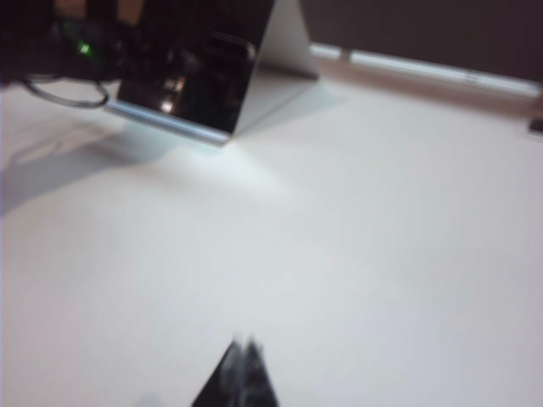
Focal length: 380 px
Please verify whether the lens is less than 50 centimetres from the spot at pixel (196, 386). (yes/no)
yes

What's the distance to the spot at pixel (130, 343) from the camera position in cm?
23.6 centimetres

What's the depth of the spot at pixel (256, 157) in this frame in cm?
42.2 centimetres

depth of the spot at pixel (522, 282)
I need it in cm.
28.4 centimetres

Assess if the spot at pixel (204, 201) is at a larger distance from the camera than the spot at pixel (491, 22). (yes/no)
no

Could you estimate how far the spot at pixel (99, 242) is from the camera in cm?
30.8 centimetres

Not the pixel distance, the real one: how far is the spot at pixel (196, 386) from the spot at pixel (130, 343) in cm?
5.1 centimetres

